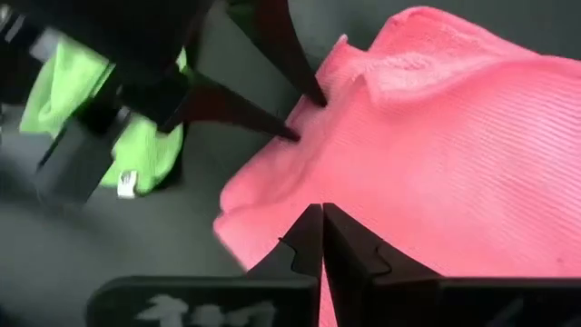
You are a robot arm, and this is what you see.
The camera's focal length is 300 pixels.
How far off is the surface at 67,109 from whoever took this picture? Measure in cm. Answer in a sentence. The distance from the camera to the surface at 67,109 is 24.9 cm.
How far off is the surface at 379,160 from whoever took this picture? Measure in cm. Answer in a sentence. The distance from the camera to the surface at 379,160 is 15.0 cm.
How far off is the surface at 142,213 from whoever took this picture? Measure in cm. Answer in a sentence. The distance from the camera to the surface at 142,213 is 23.3 cm.
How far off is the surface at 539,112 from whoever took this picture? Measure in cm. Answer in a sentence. The distance from the camera to the surface at 539,112 is 11.5 cm.
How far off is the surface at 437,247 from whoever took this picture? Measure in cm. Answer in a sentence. The distance from the camera to the surface at 437,247 is 12.9 cm.
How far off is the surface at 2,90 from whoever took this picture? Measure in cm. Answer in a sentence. The distance from the camera to the surface at 2,90 is 33.9 cm.
